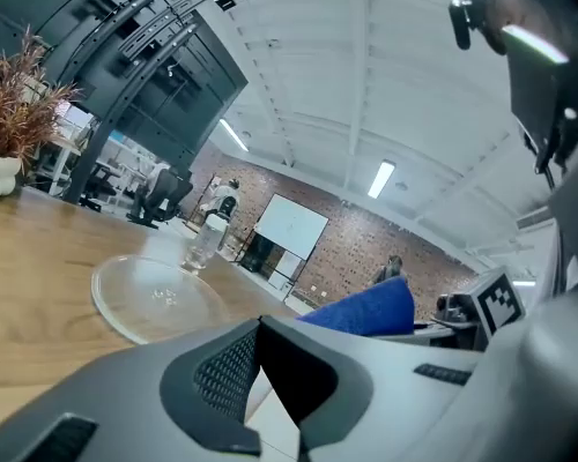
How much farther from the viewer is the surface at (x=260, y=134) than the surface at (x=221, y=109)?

262 cm.

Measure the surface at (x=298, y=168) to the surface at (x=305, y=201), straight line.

82 cm.

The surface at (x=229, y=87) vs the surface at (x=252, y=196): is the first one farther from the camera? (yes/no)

No.

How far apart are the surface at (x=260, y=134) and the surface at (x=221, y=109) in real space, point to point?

297 cm.

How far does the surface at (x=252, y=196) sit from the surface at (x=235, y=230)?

89 cm.

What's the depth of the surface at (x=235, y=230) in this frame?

383 cm.

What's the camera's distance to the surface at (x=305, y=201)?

384 cm.

